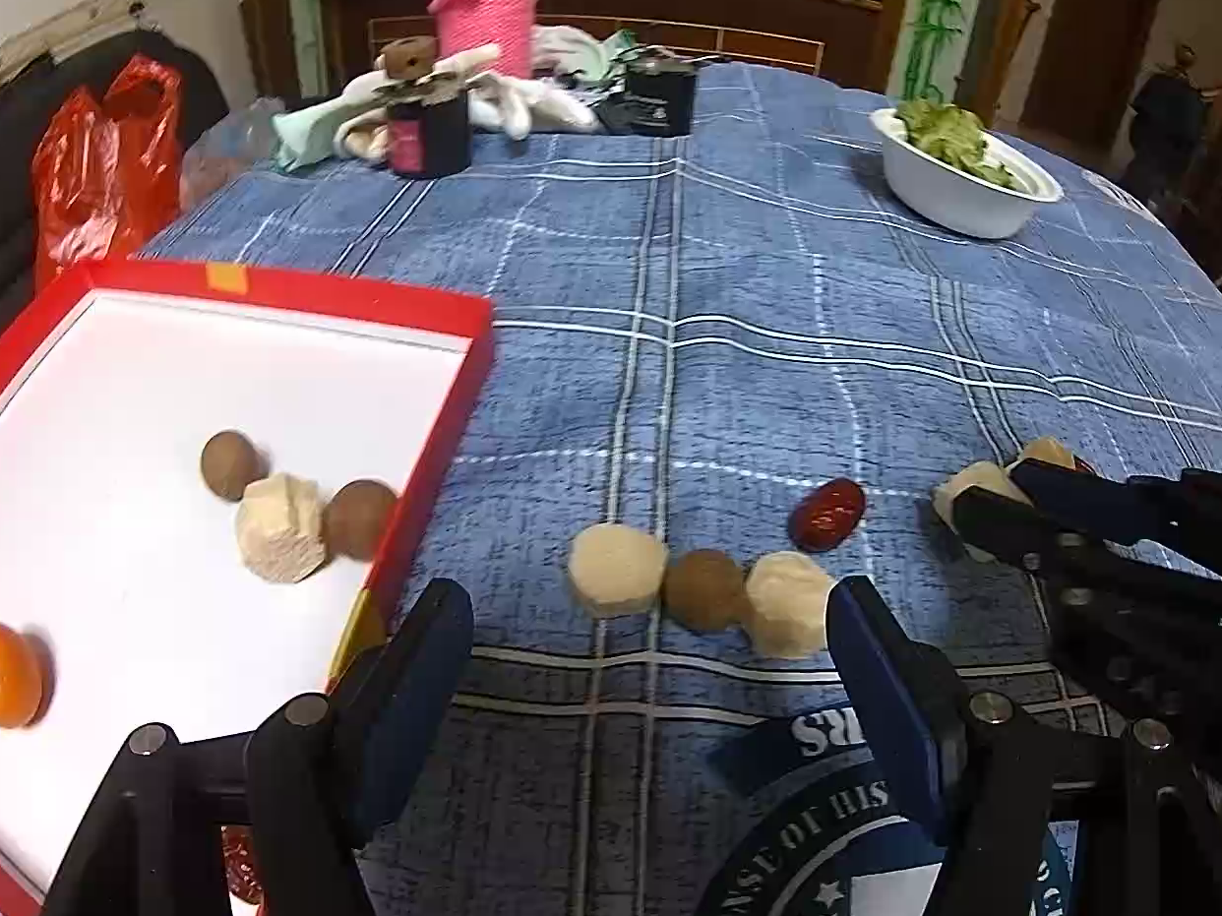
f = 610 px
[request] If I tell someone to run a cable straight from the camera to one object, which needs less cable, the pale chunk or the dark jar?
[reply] the pale chunk
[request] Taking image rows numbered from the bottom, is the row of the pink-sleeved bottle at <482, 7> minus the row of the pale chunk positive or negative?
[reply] positive
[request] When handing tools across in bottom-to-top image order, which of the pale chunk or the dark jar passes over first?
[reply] the pale chunk
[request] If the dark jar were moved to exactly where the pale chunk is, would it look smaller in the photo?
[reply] no
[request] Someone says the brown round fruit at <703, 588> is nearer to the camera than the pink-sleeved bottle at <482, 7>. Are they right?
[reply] yes
